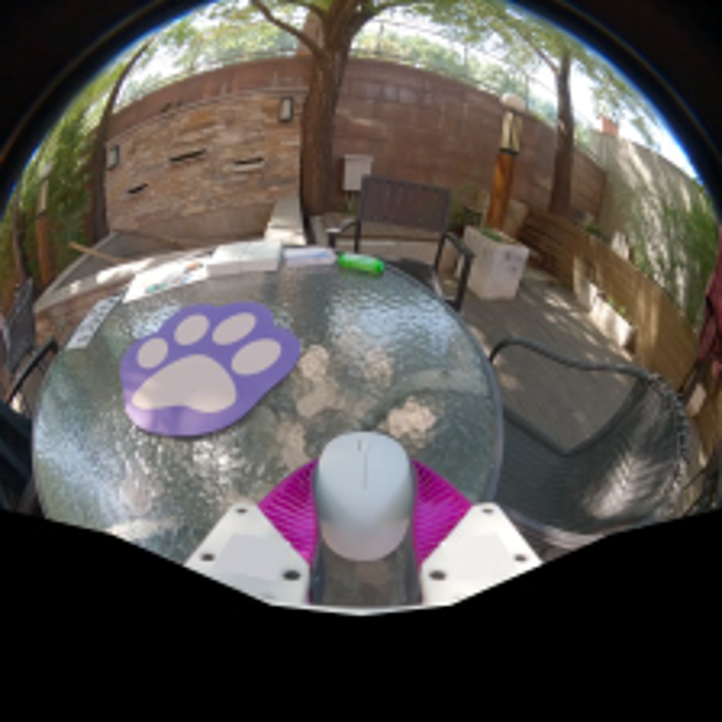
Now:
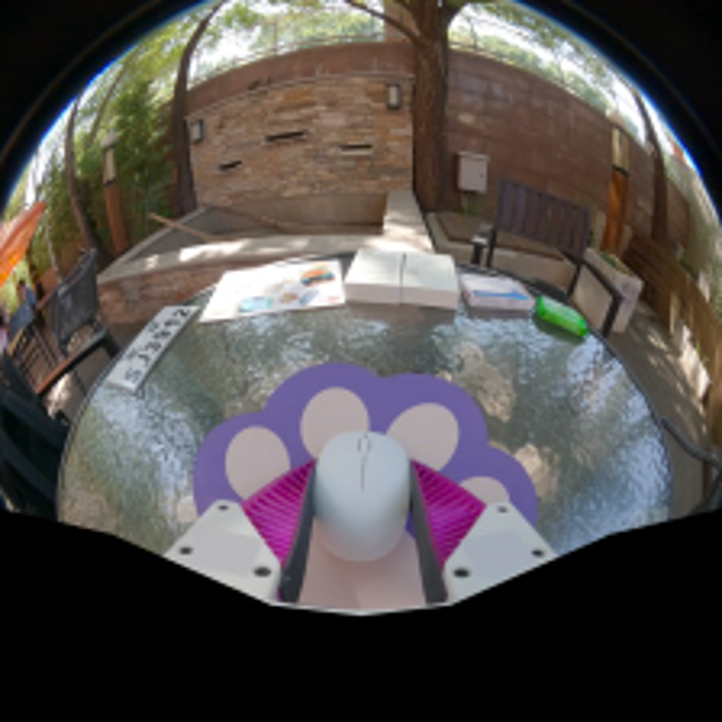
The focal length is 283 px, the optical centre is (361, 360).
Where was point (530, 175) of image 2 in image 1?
[415, 169]
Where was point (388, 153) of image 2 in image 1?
[277, 164]
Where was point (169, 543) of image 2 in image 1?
[104, 404]
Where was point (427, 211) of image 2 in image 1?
[311, 214]
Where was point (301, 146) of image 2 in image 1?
[199, 165]
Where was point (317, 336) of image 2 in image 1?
[189, 296]
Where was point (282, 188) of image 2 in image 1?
[181, 207]
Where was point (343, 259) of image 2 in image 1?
[211, 253]
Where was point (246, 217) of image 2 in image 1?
[150, 238]
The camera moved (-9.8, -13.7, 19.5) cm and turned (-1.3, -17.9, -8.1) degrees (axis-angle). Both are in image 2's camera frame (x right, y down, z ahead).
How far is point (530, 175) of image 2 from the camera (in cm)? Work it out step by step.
Same point in image 1: (415, 169)
Lens distortion: too large to triangulate
Depth ~ 228.5 cm
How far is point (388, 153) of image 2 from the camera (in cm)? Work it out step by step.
Same point in image 1: (277, 164)
Lens distortion: too large to triangulate
Depth ~ 226.9 cm
